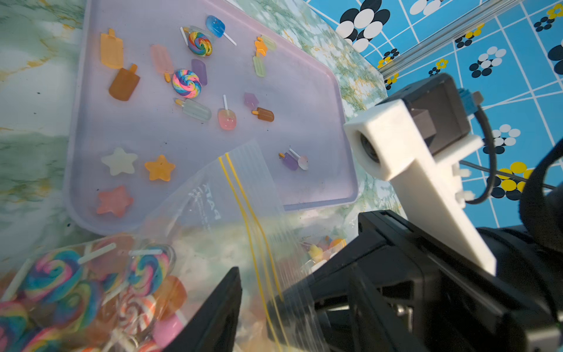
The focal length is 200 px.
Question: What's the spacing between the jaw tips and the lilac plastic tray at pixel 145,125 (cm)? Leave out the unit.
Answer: 18.0

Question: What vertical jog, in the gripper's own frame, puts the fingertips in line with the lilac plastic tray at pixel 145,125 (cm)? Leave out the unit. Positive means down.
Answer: -3.7

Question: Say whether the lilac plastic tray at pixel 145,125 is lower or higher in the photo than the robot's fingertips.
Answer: higher

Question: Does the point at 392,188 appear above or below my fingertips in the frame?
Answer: above

